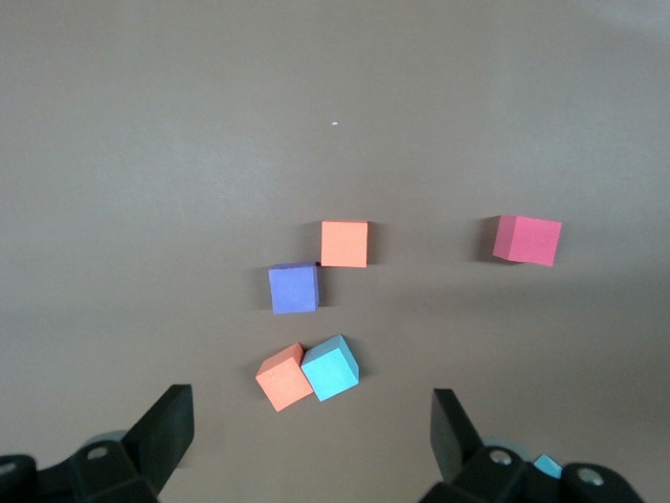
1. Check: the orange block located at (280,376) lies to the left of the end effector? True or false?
true
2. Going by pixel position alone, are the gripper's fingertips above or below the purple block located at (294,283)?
below
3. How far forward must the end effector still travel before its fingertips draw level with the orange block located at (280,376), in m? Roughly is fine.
0.39 m
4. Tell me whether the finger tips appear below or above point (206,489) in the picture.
above
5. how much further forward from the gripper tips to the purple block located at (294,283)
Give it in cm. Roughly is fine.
39 cm
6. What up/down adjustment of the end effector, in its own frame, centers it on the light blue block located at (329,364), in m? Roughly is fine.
0.12 m down
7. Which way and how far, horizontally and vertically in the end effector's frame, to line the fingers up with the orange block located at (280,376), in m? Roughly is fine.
0.07 m to the left, 0.14 m down
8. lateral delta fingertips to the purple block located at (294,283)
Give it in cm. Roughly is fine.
5 cm to the left
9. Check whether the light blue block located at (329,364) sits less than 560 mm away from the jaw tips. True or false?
true
